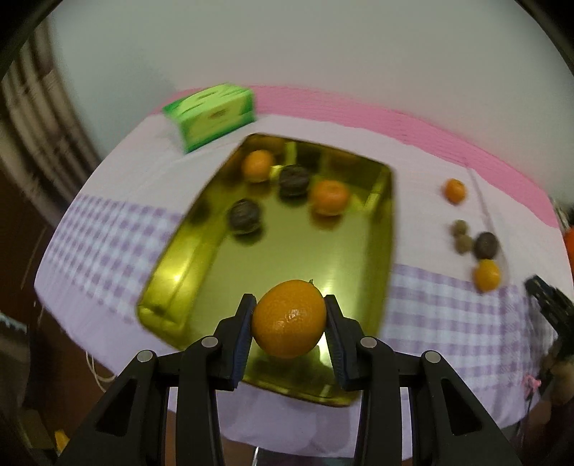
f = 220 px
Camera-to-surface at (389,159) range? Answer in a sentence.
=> Relative to the camera, the surface at (389,159) sits at a depth of 30.0 centimeters.
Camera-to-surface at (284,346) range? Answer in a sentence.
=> Relative to the camera, the surface at (284,346) sits at a depth of 9.5 centimeters.
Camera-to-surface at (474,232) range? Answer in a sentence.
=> Relative to the camera, the surface at (474,232) sits at a depth of 23.9 centimeters.
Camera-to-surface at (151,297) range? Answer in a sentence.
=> Relative to the camera, the surface at (151,297) sits at a depth of 15.1 centimeters.
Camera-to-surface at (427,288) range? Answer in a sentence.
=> Relative to the camera, the surface at (427,288) sits at a depth of 19.8 centimeters.
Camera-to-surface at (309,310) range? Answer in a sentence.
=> Relative to the camera, the surface at (309,310) sits at a depth of 10.0 centimeters.
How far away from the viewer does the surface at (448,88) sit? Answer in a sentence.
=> The surface at (448,88) is at a depth of 29.9 centimeters.
